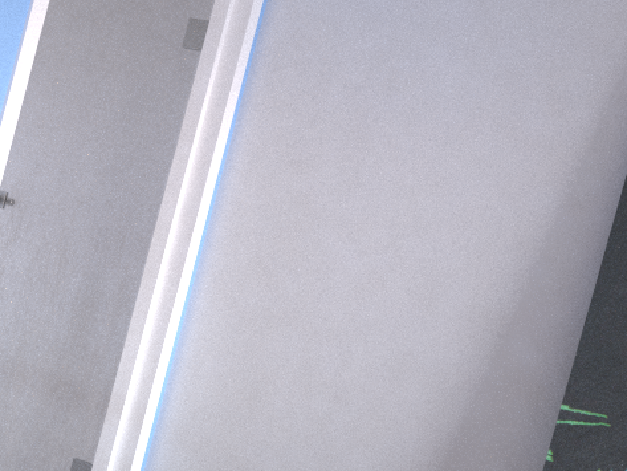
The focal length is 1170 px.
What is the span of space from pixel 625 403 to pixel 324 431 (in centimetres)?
92

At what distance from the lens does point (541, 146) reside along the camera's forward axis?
3.40m

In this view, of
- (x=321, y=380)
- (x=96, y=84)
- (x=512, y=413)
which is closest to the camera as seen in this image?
(x=512, y=413)

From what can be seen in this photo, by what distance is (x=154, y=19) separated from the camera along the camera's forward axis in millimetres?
3932

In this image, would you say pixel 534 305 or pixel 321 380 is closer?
pixel 534 305

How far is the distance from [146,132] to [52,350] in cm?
80

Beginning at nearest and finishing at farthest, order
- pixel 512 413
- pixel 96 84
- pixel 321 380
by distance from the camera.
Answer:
pixel 512 413 → pixel 321 380 → pixel 96 84

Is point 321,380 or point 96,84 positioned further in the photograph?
point 96,84

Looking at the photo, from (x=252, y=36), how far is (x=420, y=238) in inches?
35.2

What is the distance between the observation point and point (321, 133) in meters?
3.72

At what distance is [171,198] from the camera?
149 inches

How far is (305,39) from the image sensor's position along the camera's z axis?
12.5ft

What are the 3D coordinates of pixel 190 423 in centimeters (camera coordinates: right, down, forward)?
(-40, 61, 377)

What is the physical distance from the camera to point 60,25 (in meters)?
4.08

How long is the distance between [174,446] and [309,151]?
3.43 feet

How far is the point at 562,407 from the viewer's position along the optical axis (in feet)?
10.2

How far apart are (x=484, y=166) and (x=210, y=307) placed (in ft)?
3.27

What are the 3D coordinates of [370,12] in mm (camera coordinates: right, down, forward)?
(176, -698, 3714)

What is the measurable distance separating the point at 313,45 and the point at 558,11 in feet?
2.56

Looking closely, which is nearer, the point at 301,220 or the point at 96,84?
the point at 301,220

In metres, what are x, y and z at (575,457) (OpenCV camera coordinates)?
(0.67, 0.57, 3.08)

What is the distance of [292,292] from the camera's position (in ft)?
12.1

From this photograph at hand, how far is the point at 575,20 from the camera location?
3415 mm
